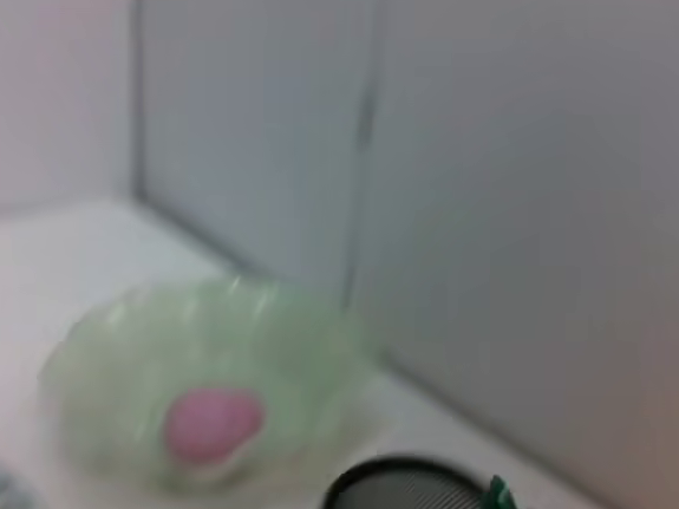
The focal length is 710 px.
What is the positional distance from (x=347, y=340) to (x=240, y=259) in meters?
0.249

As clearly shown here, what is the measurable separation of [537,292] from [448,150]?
0.116 m

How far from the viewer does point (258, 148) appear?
2.241 feet

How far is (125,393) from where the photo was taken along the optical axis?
1.657ft

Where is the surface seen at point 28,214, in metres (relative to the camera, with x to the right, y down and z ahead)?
(-0.352, -0.046, 0.821)

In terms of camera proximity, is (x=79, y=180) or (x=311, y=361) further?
(x=79, y=180)

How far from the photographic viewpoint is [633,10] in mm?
382

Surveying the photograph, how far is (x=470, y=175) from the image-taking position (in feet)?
1.611

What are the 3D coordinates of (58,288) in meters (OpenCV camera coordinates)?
(-0.263, 0.032, 0.677)

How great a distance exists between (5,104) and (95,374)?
1.369 ft

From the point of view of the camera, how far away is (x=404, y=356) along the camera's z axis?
1.918 feet

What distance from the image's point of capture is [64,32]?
782mm

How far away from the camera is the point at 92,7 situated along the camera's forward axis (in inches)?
31.11

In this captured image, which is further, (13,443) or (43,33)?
(43,33)

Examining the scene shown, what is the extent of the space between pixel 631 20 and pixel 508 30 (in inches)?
3.12

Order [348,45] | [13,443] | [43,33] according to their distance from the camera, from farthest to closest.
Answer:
[43,33] > [348,45] > [13,443]

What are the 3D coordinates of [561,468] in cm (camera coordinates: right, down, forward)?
(15.1, 14.6, 49.0)

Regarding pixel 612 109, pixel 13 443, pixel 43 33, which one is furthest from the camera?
pixel 43 33

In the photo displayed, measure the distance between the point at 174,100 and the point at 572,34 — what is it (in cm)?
49.6

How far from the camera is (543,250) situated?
1.508ft

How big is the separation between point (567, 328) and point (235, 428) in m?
0.219

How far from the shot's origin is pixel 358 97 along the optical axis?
559 mm
